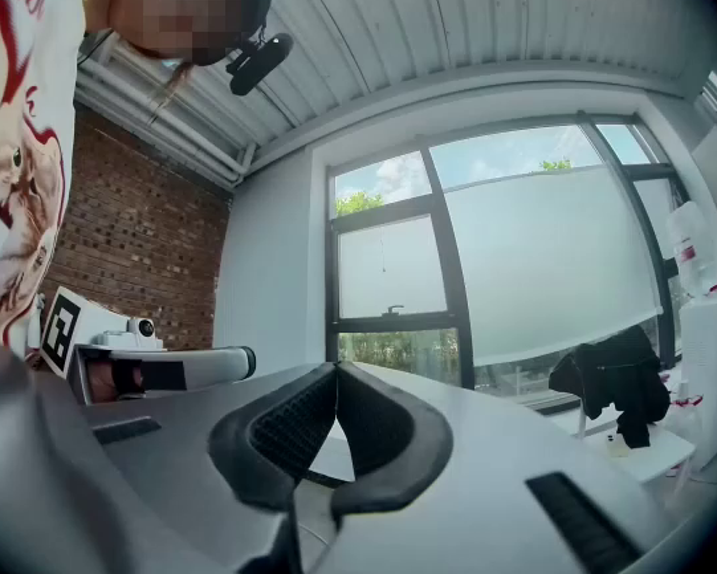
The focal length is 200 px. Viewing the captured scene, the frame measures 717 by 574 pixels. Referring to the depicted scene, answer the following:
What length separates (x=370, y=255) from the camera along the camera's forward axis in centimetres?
156.9

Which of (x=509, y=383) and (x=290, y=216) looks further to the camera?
(x=290, y=216)

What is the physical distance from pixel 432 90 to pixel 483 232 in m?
1.230

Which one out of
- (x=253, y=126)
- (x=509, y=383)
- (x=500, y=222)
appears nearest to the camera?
(x=509, y=383)

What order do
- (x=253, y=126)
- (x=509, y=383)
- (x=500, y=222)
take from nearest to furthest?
(x=509, y=383) < (x=500, y=222) < (x=253, y=126)

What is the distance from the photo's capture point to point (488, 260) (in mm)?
1277

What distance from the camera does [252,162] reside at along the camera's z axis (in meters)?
1.716

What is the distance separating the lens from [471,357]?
115.9 cm

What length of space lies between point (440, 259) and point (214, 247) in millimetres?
2054

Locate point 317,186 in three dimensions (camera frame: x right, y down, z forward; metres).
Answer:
(-0.356, -0.888, 1.605)

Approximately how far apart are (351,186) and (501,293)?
1.532 metres

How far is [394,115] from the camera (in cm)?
132.2

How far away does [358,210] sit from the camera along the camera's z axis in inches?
66.23

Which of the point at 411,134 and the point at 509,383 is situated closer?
the point at 509,383

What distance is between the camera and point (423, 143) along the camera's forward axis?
149.3cm

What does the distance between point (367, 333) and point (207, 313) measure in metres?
1.484

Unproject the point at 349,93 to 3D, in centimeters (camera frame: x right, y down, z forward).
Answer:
(-4.5, -172.4, 131.9)

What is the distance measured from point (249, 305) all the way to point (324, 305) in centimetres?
61.8

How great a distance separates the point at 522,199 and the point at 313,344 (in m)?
1.876

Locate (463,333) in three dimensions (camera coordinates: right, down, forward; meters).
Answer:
(0.657, 0.299, 1.204)

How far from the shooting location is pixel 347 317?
154.5 centimetres

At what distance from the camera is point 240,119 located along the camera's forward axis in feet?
4.344
